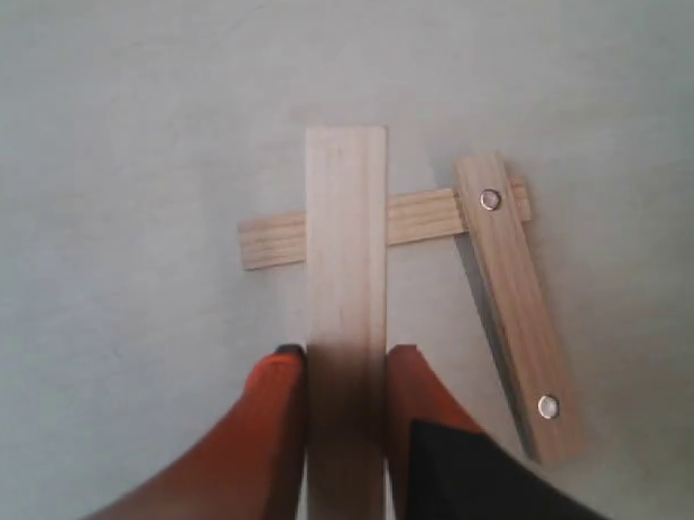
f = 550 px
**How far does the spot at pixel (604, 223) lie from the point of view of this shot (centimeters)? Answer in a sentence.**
The distance between the lens and the spot at pixel (604, 223) is 22.0 centimeters.

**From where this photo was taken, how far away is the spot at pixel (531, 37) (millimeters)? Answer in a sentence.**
The depth of the spot at pixel (531, 37) is 237 millimeters.

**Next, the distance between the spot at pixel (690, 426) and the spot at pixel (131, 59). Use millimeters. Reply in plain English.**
Straight-line distance, the spot at pixel (690, 426) to the spot at pixel (131, 59): 250 millimeters.

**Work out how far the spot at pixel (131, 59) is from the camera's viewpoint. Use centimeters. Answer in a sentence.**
From the viewpoint of this photo, the spot at pixel (131, 59) is 21.4 centimeters away.

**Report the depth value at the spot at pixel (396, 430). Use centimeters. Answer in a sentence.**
The camera sees the spot at pixel (396, 430) at a depth of 8.4 centimeters.

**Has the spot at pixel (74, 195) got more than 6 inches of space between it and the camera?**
yep

